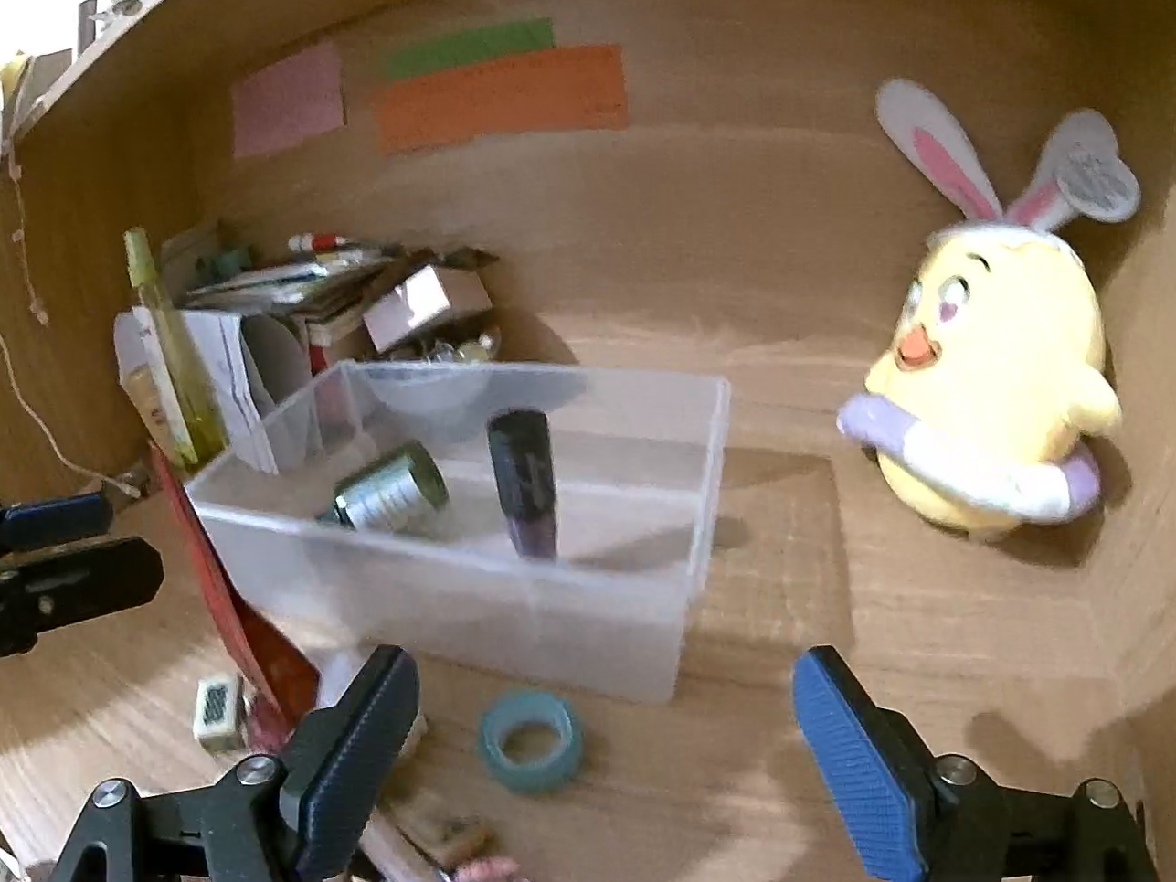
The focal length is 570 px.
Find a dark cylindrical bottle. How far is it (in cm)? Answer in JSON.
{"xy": [524, 488], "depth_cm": 23.4}
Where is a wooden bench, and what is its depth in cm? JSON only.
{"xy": [948, 664], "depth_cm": 22.1}
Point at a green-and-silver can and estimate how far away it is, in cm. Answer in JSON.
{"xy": [394, 493], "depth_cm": 28.8}
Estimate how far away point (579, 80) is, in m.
0.307
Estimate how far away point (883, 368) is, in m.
0.355
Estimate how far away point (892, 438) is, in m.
0.249
